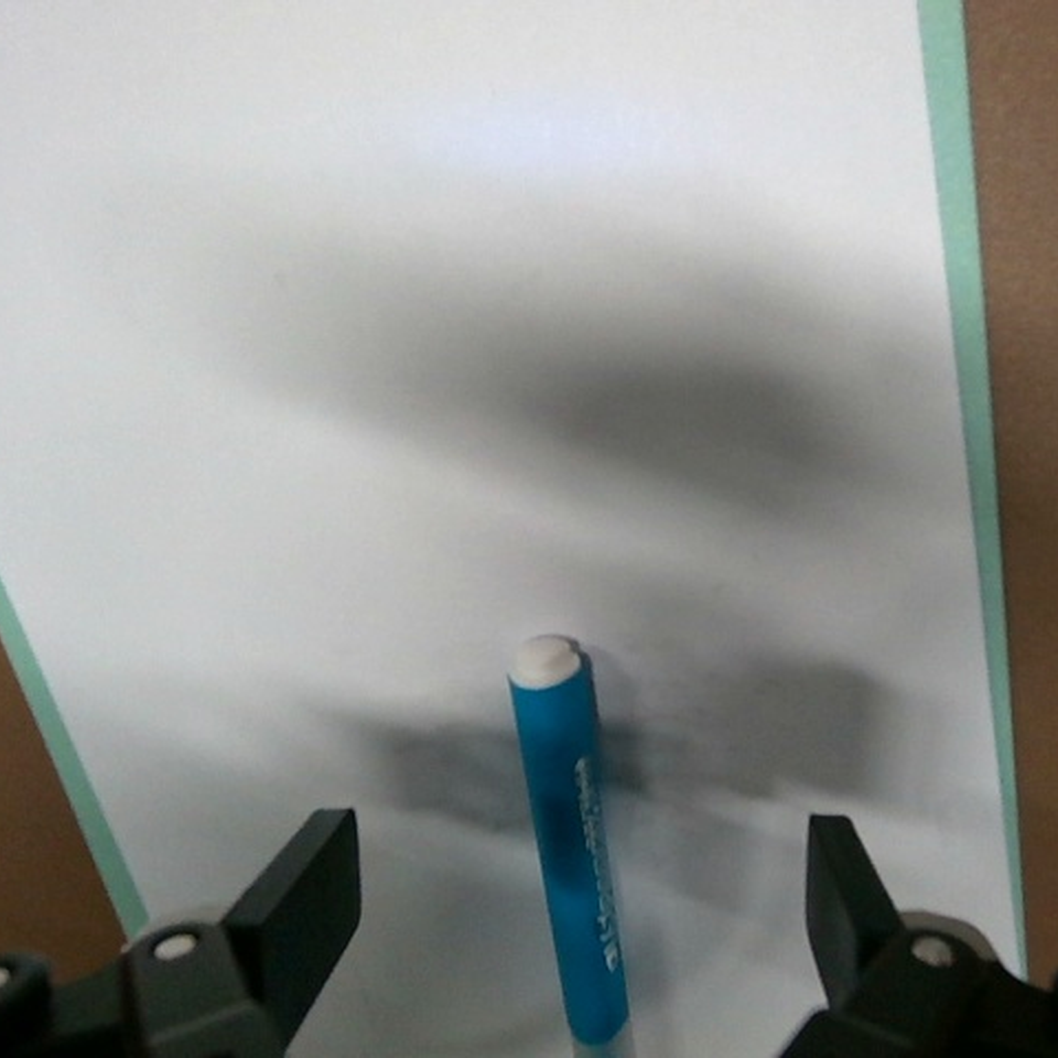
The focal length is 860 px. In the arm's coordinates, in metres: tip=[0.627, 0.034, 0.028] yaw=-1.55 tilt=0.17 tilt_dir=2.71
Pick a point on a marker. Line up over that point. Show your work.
Marker: at (565, 862)
Where the gripper would land: (602, 787)
Gap right in the picture ≈ -0.008 m
Gap up in the picture ≈ -0.018 m
Picture right, in the arm's axes = (cos(yaw), sin(yaw)) = (cos(-1.55), sin(-1.55)) = (0.021, -1.000)
Picture up, in the arm's axes = (-sin(yaw), cos(yaw)) = (1.000, 0.021)
Move = gap right × picture right + gap up × picture up = -0.008 × (0.021, -1.000) + (-0.018) × (1.000, 0.021) = (-0.018, 0.008) m
New position = tip + move = (0.627, 0.034) + (-0.018, 0.008) = (0.609, 0.042) m
Length of the move = √((-0.018)² + 0.008²) = 0.01970 m
Lined up before moving (within 0.02 m)? 0.01970 < 0.02, so yes
